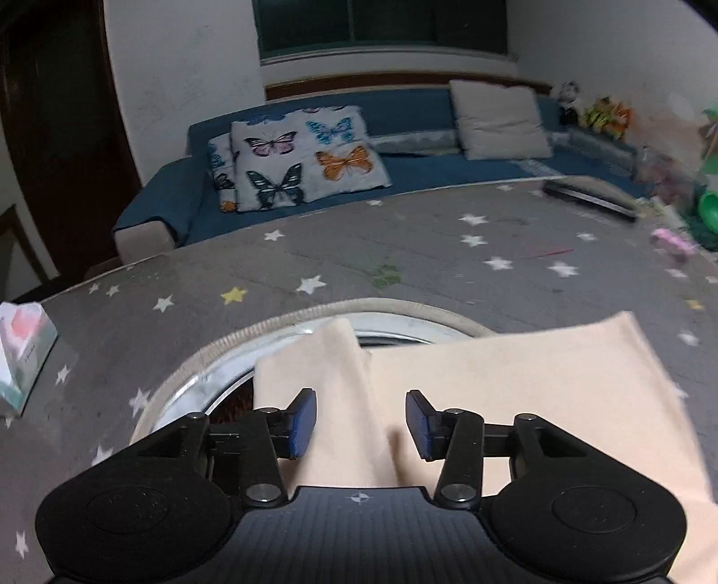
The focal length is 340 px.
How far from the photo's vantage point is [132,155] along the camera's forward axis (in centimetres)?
128.6

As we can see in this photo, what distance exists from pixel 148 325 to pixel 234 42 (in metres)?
1.646

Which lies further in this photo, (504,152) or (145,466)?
(504,152)

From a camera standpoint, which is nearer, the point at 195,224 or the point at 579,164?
the point at 195,224

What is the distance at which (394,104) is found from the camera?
4.600ft

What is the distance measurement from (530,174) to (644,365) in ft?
4.922

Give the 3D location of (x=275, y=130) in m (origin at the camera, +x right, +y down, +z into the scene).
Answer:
(-0.352, -0.757, 1.179)

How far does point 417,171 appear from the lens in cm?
137.6

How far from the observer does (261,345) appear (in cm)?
24.0

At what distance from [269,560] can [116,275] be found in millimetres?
438

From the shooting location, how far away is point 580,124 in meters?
1.543

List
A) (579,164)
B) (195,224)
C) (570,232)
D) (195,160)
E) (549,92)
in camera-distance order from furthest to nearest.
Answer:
(549,92), (579,164), (195,160), (195,224), (570,232)

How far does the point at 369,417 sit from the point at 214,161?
1502mm

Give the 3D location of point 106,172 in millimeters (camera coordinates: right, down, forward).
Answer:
(-1434, -804, 1334)

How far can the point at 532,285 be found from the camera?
0.871ft

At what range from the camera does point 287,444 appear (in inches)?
3.92

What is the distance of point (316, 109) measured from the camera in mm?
1247

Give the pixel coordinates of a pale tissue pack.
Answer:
(22, 342)

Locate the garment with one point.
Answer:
(516, 382)

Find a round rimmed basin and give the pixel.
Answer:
(278, 342)
